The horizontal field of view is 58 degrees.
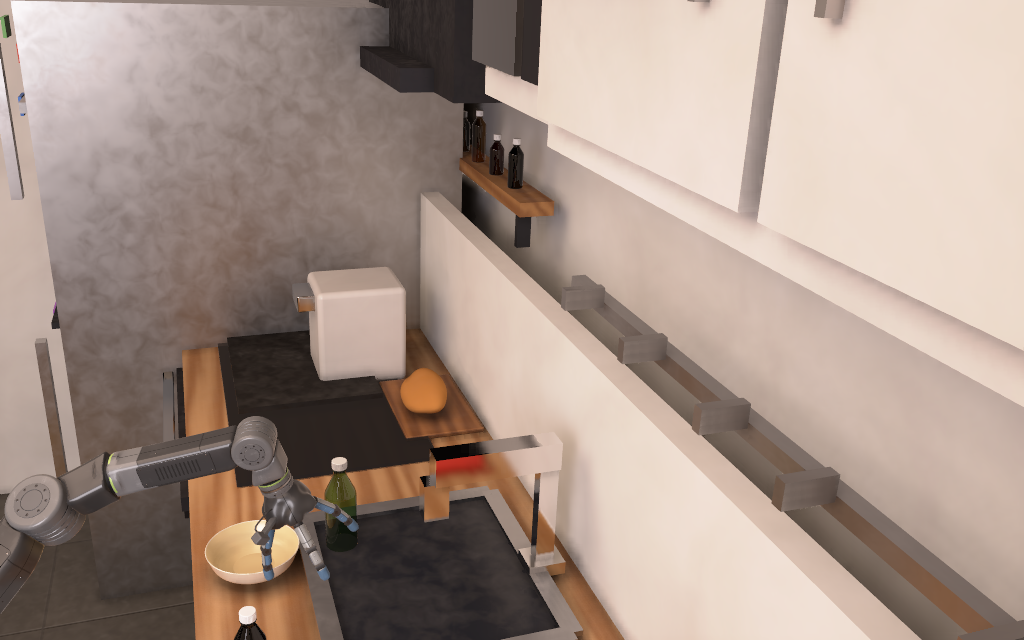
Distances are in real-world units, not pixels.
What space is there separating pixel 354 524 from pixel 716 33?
3.683ft

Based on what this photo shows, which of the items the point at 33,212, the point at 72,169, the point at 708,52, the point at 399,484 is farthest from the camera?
the point at 33,212

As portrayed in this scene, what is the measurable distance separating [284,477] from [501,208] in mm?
1687

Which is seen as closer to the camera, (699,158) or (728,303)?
(699,158)

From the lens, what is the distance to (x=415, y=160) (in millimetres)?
2996

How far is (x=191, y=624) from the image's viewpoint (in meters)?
3.10

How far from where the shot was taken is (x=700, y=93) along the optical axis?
1.11 metres

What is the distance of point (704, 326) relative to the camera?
6.417ft

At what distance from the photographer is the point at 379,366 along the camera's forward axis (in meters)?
2.78

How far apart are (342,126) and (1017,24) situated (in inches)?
94.54

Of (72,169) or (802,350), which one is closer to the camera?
(802,350)

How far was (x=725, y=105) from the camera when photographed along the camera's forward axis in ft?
3.48

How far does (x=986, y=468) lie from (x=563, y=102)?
82.7 centimetres

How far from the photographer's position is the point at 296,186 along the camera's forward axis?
2.90 meters

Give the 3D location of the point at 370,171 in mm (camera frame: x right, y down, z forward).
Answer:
(-450, -473, 2961)

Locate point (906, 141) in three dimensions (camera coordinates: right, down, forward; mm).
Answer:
(340, -154, 802)

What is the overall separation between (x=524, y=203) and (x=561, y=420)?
748 millimetres

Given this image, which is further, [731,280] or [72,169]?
[72,169]

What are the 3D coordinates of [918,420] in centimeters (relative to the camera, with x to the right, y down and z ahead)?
(60.8, 15.0, 139.2)

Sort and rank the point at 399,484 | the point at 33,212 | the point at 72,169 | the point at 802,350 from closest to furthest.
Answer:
the point at 802,350 → the point at 399,484 → the point at 72,169 → the point at 33,212

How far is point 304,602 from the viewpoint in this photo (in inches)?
73.21

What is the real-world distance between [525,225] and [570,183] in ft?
0.56

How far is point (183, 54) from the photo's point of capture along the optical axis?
8.724 ft
